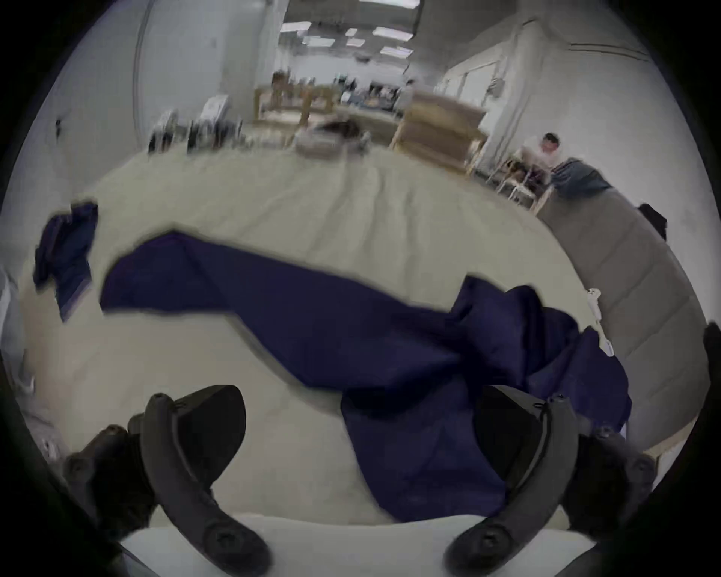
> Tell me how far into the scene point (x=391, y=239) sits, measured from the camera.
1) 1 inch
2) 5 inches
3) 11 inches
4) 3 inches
3)
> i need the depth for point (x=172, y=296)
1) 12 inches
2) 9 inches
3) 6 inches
3)
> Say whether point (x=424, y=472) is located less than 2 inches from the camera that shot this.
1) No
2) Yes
1)
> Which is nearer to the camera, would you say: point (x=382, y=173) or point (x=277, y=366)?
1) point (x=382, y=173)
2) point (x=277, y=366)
2)
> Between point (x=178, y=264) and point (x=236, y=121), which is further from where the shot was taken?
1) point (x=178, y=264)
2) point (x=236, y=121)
2)
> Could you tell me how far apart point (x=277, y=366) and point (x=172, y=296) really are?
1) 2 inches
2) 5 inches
2)
